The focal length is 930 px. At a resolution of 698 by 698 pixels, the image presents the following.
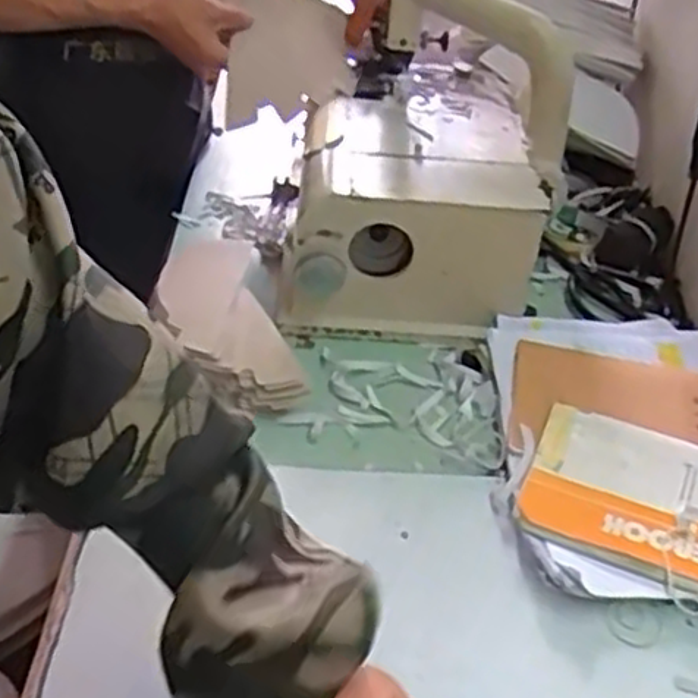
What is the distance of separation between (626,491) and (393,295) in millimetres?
283

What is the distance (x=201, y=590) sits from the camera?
1.340 ft

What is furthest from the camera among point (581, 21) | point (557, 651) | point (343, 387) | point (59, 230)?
point (581, 21)

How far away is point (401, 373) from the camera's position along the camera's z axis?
0.845 meters

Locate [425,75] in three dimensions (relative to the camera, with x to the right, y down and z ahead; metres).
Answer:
(0.084, -0.297, 1.025)

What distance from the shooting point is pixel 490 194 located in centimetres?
84.8

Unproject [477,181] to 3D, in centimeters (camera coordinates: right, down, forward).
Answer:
(11.8, -15.4, 86.0)

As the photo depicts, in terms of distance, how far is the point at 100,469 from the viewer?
40.9 cm

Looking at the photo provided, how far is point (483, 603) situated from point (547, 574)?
0.050 metres

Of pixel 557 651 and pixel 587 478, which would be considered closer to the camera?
pixel 557 651

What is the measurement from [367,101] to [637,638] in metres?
0.608

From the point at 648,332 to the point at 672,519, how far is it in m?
0.252

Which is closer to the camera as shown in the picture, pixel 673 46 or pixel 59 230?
pixel 59 230

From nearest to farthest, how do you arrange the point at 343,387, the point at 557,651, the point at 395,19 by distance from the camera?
the point at 557,651
the point at 343,387
the point at 395,19

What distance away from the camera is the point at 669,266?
1009mm

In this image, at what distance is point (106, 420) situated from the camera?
0.406m

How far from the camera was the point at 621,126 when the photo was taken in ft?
3.511

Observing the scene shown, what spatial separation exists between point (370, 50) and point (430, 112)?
118 millimetres

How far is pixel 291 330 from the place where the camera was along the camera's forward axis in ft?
2.879

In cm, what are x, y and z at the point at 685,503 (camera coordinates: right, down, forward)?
(25.6, 11.8, 70.0)

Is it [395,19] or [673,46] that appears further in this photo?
[673,46]

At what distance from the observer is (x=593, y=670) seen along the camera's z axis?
605 millimetres

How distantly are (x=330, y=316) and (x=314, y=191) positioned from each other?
0.126m
